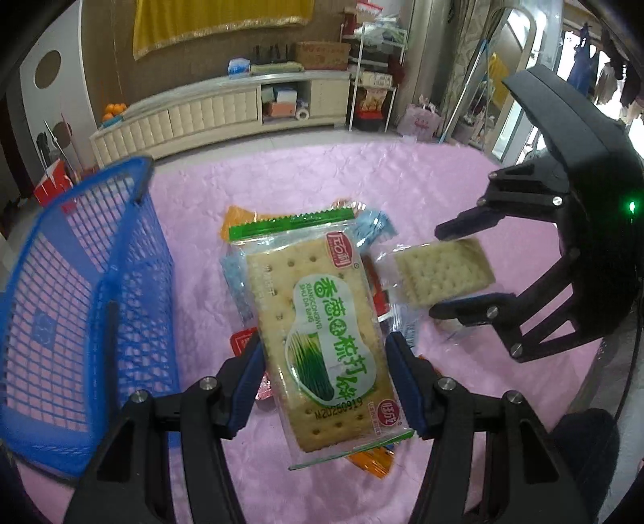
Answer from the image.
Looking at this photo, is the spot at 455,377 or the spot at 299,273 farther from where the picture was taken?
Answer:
spot at 455,377
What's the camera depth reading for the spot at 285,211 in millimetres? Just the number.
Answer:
311
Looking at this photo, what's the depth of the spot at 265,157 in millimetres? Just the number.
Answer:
392
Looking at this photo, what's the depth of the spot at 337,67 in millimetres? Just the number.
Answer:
1179
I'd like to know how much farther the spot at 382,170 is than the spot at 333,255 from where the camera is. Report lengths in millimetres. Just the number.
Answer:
277
